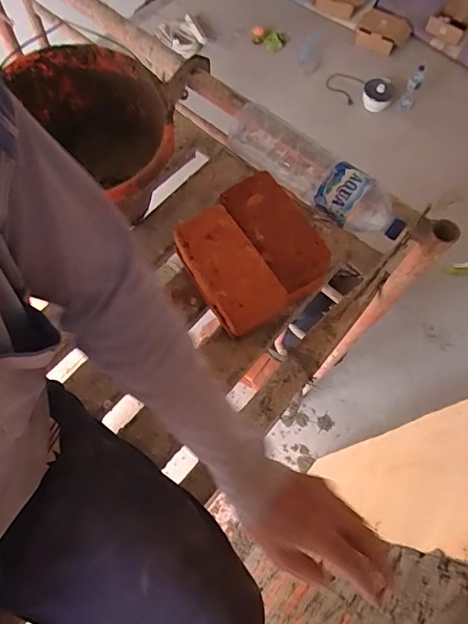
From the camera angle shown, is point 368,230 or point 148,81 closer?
point 148,81

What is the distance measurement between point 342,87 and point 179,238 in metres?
2.470

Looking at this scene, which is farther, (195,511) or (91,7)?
(91,7)

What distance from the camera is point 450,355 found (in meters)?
2.324

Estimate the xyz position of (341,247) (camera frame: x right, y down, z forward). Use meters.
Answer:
(0.160, -0.096, 0.668)

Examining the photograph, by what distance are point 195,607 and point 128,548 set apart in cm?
8.7

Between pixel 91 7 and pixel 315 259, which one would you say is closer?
pixel 315 259

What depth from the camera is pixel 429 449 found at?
0.850 meters

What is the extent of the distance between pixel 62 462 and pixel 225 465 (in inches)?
6.61

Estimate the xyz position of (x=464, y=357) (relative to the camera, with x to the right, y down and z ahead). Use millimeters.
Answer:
(1189, 232, 2314)

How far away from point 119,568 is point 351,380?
6.321 feet

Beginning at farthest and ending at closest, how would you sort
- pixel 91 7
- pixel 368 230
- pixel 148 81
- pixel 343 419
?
1. pixel 343 419
2. pixel 91 7
3. pixel 368 230
4. pixel 148 81

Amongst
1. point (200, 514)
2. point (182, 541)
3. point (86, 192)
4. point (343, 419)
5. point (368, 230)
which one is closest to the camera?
point (86, 192)

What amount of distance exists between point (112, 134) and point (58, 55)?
117 millimetres

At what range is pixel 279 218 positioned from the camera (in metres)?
0.584

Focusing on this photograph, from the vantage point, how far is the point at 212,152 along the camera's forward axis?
0.709 m

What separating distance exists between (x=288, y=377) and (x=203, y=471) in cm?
15.9

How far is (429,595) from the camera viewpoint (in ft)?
1.738

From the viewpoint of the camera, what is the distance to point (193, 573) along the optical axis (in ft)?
1.461

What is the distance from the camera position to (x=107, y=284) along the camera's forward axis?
1.184 feet

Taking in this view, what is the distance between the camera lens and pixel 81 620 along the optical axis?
16.86 inches

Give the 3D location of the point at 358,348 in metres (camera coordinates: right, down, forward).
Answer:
(0.645, 0.190, 2.328)

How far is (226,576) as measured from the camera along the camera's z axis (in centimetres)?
46.5
